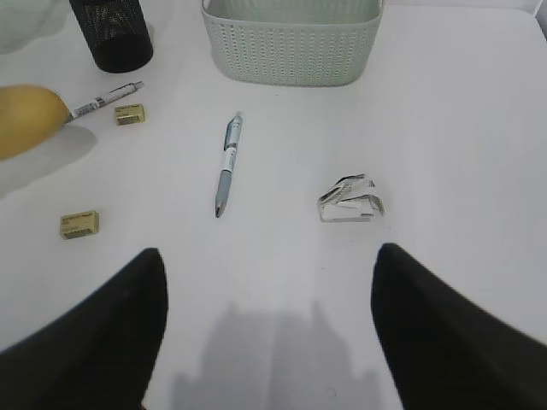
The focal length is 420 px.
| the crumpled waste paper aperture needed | 57 millimeters |
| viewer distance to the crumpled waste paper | 404 millimeters |
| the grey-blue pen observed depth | 429 millimeters |
